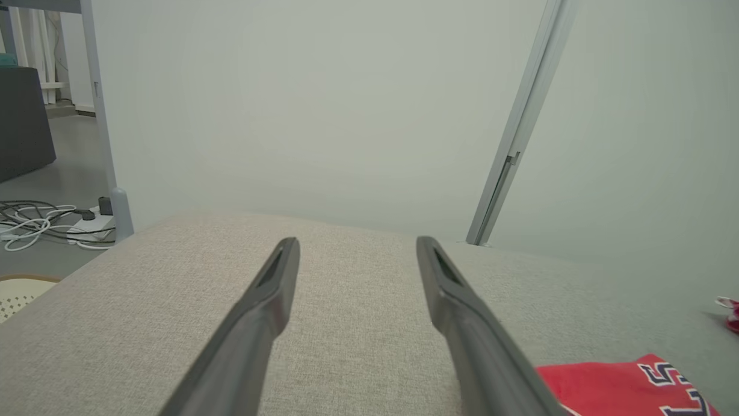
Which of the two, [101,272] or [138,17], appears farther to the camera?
[138,17]

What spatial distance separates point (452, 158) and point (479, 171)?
84mm

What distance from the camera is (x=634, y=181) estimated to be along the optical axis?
76.0cm

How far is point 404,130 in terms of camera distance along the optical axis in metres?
0.709

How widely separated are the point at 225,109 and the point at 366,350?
0.640 metres

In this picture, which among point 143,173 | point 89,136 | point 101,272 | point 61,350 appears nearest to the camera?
point 61,350

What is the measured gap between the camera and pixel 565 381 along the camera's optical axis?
24.0 cm

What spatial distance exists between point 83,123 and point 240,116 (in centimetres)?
263.0

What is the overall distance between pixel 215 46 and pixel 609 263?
3.857 feet

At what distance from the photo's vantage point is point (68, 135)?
2.023 metres

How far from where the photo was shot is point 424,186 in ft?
2.514

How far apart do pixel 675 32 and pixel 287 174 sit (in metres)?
0.943

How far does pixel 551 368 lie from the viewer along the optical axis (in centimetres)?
26.0

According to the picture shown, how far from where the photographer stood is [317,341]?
10.42 inches

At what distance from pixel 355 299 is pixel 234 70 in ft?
1.936

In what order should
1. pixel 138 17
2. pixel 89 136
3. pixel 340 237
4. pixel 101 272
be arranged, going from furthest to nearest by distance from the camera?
pixel 89 136 → pixel 138 17 → pixel 340 237 → pixel 101 272

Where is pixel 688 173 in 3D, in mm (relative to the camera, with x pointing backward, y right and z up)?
(-741, 826, 90)

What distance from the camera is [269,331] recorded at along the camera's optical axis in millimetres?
77

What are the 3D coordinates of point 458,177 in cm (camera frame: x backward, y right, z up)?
(-76.1, 22.6, 7.6)

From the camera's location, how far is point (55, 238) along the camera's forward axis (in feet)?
3.254

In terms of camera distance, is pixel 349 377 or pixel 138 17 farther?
pixel 138 17

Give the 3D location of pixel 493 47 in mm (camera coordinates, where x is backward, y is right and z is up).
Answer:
(-644, 273, 353)

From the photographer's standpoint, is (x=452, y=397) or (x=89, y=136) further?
(x=89, y=136)
